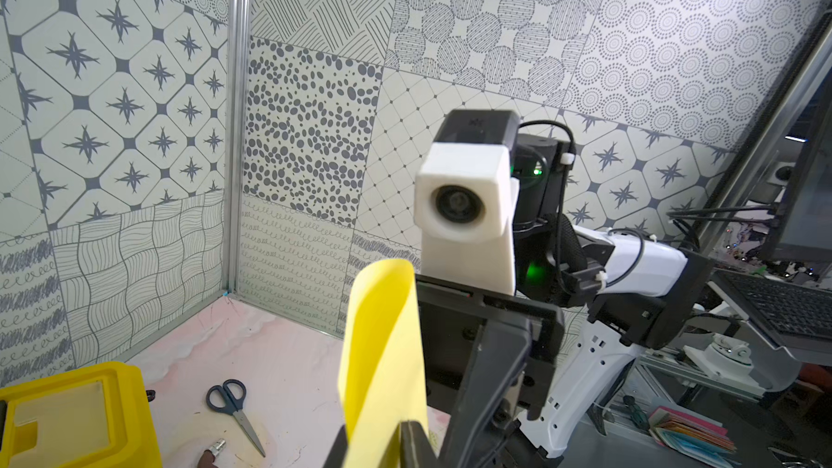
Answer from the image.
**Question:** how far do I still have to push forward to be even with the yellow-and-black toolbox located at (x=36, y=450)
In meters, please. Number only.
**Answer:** 0.128

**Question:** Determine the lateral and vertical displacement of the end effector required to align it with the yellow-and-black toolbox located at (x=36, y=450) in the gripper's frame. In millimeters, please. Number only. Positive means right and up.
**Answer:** -326, -194

